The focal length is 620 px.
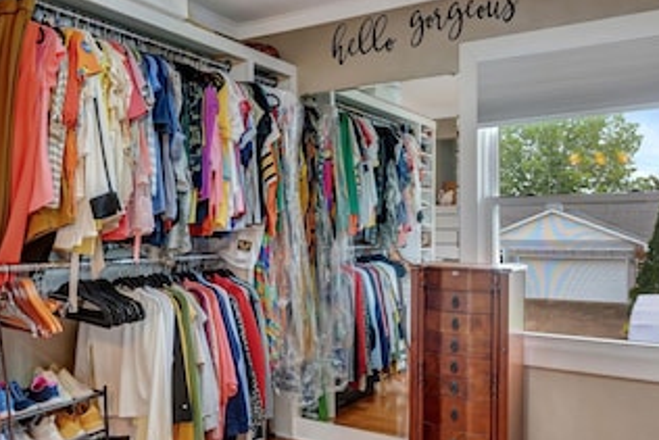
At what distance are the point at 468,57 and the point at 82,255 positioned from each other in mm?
2002

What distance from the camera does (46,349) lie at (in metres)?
2.59

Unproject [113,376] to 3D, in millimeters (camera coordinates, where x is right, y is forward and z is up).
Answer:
(-917, 2542, -661)

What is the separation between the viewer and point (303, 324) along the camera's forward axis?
3.38 m

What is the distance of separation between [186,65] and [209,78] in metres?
0.14

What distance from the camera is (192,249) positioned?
3.16 m

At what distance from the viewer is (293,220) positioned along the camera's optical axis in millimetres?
3316

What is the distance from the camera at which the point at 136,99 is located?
234 cm

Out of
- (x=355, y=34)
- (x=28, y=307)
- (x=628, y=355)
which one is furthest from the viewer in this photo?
(x=355, y=34)

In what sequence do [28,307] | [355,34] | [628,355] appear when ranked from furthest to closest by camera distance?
[355,34]
[628,355]
[28,307]

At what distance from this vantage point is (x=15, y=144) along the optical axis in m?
2.04

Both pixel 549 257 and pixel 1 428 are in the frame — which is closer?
pixel 1 428

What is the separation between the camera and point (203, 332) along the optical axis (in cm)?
272

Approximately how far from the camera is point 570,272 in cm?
289

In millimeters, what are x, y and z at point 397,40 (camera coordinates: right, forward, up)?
(341, 3247, 930)

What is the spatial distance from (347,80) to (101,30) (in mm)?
1339

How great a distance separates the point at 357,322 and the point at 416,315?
2.19 ft

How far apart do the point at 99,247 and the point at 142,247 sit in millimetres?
526

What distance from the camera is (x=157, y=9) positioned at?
263 cm

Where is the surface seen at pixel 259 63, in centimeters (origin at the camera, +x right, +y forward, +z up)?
(-38, 328, 83)

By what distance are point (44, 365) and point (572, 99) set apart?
2603 mm

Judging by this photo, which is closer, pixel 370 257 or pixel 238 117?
pixel 238 117

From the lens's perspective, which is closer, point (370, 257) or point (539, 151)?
point (539, 151)
